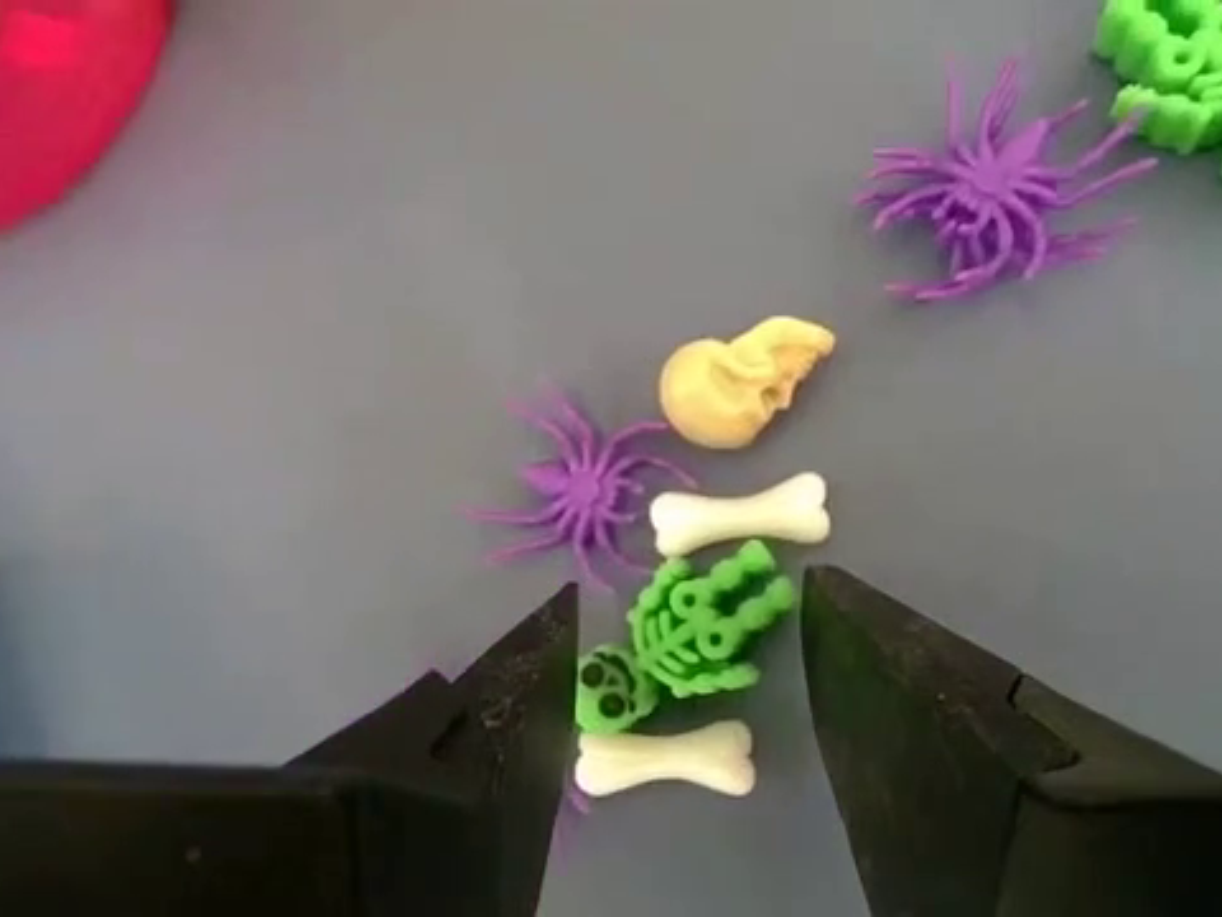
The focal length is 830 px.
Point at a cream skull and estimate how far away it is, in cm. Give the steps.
Pixel: (742, 383)
Endpoints: (675, 431), (796, 318)
Size in pixels = √((796 - 675)² + (431 - 318)²) = 166 px
Real size ≈ 2.2 cm
Distance = focal length · real size / size in pixels = 830 · 2.2 / 166 = 11.0 cm
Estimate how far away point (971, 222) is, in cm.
11.0
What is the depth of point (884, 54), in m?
0.12
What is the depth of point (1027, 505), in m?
0.11
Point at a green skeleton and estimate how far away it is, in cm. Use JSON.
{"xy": [653, 668], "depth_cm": 10.9}
